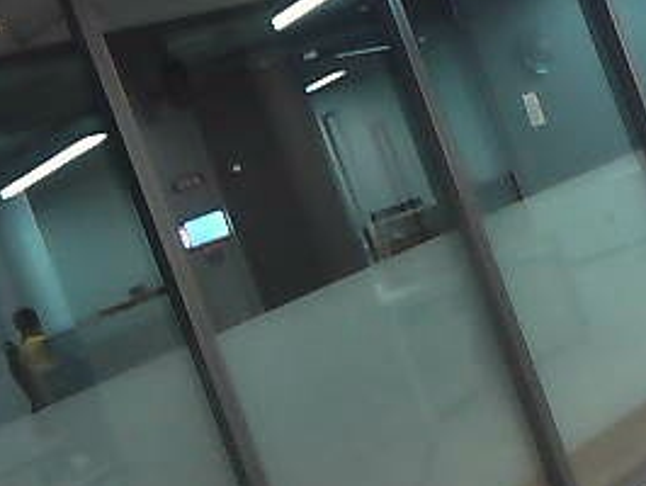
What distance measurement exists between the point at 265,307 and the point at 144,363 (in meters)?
0.413

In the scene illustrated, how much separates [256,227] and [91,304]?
54.9 centimetres

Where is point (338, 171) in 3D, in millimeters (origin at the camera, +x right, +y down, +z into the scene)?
(53, -241, 3723)

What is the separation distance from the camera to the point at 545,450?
3772mm

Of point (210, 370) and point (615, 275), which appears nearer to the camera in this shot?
point (210, 370)

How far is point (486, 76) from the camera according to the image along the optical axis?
404.1cm

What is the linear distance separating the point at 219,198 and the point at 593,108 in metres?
1.645

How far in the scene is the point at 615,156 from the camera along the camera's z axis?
4.275 m

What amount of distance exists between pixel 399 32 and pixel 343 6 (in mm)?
225

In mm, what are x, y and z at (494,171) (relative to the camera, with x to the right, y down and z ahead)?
(620, -259, 3961)

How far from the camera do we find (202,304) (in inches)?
130.88

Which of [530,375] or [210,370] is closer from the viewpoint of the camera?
[210,370]

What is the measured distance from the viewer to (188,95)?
352.1 centimetres

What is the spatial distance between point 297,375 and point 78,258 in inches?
28.79

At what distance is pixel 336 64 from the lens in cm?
382.3

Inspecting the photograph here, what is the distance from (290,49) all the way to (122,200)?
78.5cm

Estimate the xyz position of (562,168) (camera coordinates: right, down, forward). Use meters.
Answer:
(0.908, -0.279, 4.126)

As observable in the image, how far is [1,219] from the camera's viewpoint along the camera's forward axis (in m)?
3.292

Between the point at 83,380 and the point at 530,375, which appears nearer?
the point at 83,380

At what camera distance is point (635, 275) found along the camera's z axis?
4.195 m

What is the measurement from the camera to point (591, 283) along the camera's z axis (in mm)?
4081
